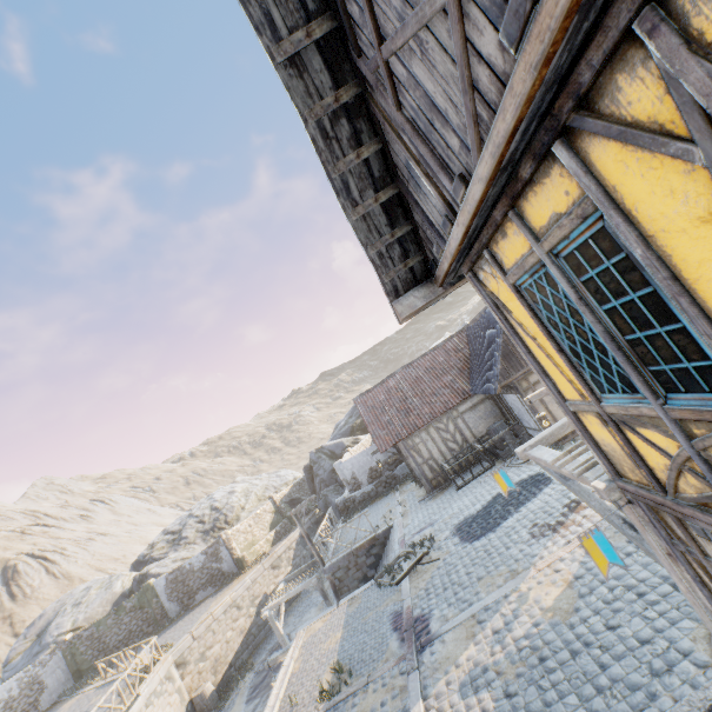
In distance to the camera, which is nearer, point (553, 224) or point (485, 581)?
point (553, 224)

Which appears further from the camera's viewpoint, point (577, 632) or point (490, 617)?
point (490, 617)

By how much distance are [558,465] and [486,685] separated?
4351 mm

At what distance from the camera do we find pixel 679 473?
289 cm

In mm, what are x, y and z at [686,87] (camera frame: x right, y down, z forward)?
(1222, -991, 1342)

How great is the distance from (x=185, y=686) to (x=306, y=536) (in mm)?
10735

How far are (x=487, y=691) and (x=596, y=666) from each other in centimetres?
189

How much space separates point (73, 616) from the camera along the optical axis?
29927 mm

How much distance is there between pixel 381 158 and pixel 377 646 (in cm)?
1111

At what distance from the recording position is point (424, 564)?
39.9ft

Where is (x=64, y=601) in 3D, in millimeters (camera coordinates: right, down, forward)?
(-25283, 21316, 33757)

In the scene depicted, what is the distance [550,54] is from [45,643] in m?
42.5

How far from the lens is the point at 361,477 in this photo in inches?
995

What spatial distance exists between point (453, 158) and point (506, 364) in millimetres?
13232

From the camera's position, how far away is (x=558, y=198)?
233 cm

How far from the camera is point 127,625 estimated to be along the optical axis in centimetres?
2774

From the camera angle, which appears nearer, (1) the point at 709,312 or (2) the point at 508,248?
(1) the point at 709,312

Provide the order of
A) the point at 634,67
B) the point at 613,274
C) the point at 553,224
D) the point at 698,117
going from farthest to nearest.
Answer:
the point at 553,224 > the point at 613,274 > the point at 634,67 > the point at 698,117

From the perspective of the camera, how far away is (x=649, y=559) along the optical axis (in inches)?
273

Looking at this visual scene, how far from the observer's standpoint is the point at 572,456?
5467mm

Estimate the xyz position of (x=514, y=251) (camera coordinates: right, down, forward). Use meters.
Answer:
(1.36, -0.90, 3.17)

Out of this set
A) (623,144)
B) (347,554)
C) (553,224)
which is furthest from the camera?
(347,554)

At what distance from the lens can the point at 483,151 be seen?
2.22m
